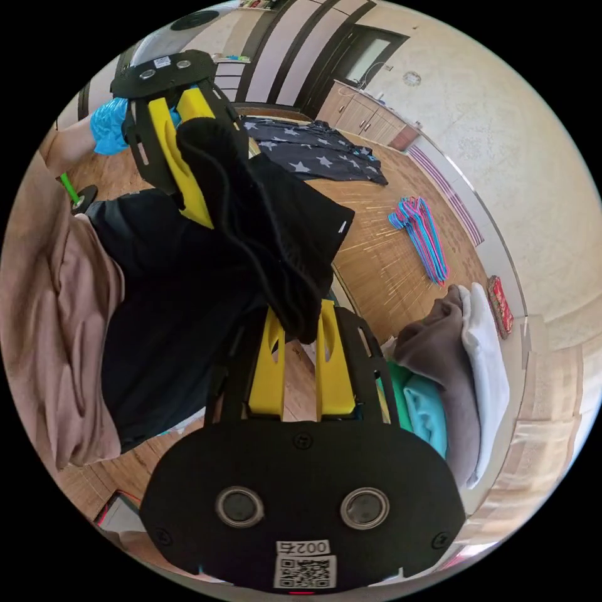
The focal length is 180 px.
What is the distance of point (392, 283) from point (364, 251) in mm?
110

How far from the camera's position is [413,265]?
0.482 meters

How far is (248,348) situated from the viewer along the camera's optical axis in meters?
0.081

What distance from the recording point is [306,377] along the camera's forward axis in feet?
2.404

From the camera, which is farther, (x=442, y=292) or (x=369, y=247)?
(x=442, y=292)

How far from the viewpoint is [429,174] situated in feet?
3.489

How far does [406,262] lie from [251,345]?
52.9cm

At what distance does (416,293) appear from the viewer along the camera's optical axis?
1.467 ft

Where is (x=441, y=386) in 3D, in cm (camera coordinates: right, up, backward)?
(13.3, -7.8, -12.7)

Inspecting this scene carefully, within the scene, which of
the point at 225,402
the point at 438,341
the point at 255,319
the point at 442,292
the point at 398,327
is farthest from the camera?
the point at 442,292

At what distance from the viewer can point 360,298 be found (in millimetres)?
351

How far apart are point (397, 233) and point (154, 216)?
0.615 meters

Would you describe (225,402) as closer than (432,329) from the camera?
Yes

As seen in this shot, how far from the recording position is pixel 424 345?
14.2 centimetres

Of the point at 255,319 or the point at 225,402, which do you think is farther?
the point at 255,319

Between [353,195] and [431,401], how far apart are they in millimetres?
534

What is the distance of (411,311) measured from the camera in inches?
16.41

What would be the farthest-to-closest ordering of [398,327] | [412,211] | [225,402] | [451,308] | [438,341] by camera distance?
[412,211] → [398,327] → [451,308] → [438,341] → [225,402]

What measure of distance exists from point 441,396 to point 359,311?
22.9 cm

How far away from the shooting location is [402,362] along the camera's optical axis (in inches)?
6.23

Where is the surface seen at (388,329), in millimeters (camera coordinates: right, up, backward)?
(191, -55, -365)

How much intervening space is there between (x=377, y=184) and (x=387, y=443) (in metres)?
0.784

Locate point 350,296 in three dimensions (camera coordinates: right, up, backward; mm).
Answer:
(95, 15, -340)
